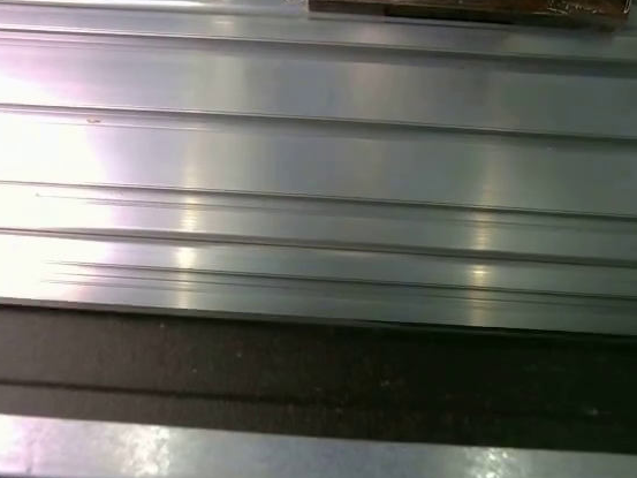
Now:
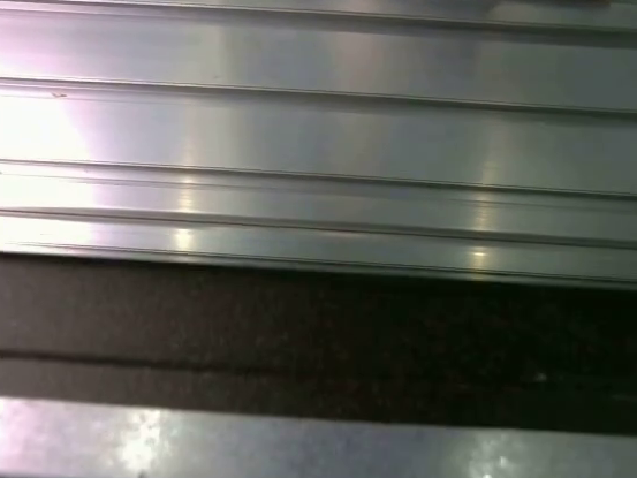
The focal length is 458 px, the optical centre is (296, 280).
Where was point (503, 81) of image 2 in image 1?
[514, 109]
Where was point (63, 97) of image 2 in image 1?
[95, 123]
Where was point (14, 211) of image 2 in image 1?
[49, 231]
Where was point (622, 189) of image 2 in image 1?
[627, 211]
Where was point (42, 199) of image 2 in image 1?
[76, 220]
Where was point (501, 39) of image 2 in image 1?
[512, 71]
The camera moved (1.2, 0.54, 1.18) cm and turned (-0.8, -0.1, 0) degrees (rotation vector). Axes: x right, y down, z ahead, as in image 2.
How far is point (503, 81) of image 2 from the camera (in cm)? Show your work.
Match in image 1: (514, 109)
Lens distortion: small
Without the rotation = (514, 109) rotated by (0.8, 0.1, 0) degrees = (516, 102)
Parallax in y = 102 - 81 = 21 px
Pixels from centre = 102 - 280 = -178 px
Depth = (focal length * move down - pixels from centre * move ahead) / parallax = (458 * 0.54 - (-178) * 1.18) / 21 = (247.32 - (-210.04)) / 21 = 457.36 / 21 = 21.8 cm
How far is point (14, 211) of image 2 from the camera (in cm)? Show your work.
Match in image 1: (49, 231)
Lens distortion: small
Without the rotation = (49, 231) rotated by (0.8, 0.1, 0) degrees = (50, 225)
Parallax in x = 50 - 14 = 36 px
Pixels from centre = 50 - 296 = -246 px
Depth = (focal length * move right - pixels from centre * move ahead) / parallax = (458 * 1.2 - (-246) * 1.18) / 36 = (549.6 - (-290.28)) / 36 = 839.88 / 36 = 23.3 cm
